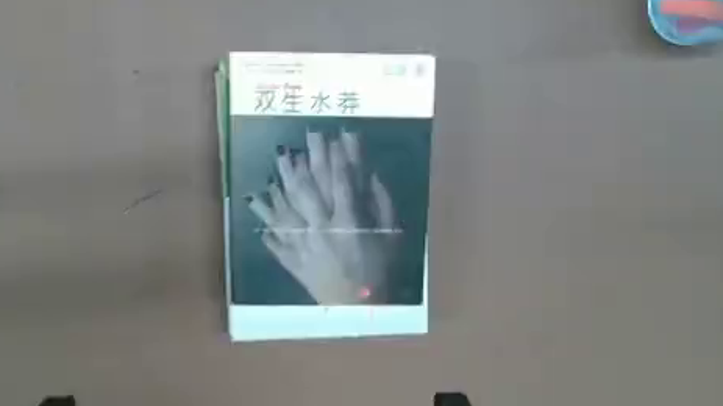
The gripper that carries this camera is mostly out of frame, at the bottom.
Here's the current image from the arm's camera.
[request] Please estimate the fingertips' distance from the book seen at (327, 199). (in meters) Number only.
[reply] 0.352
